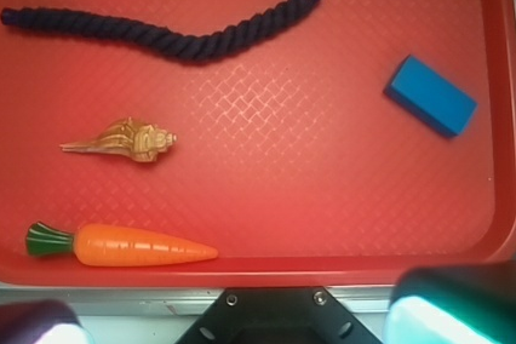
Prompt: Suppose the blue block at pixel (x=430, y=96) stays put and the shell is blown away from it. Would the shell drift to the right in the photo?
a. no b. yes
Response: a

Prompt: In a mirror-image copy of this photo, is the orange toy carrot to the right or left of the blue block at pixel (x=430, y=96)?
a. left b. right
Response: b

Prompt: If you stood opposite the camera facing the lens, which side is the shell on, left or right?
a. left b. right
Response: b

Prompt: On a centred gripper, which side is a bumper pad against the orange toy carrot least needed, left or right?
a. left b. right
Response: b

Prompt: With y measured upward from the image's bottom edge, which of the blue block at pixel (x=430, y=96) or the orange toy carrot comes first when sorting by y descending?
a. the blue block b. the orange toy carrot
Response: a

